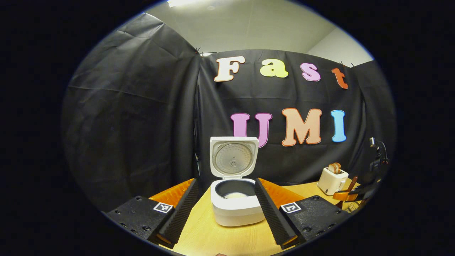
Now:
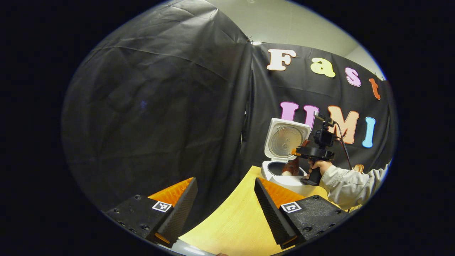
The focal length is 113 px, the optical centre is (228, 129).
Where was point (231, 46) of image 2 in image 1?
[171, 63]
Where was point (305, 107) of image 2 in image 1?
[256, 116]
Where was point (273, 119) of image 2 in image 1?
[211, 139]
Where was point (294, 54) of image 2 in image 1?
[243, 59]
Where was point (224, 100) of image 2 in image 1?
[163, 123]
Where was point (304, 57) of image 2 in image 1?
[253, 61]
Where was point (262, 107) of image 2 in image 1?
[211, 124]
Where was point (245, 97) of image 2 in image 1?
[190, 115]
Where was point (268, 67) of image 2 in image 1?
[215, 78]
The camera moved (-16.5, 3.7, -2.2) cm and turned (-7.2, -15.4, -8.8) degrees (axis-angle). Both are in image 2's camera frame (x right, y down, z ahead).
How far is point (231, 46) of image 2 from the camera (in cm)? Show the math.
Same point in image 1: (171, 63)
Lens distortion: too large to triangulate
Estimated depth ≈ 59.5 cm
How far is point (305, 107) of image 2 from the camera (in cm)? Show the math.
Same point in image 1: (256, 116)
Lens distortion: too large to triangulate
Estimated depth ≈ 73.4 cm
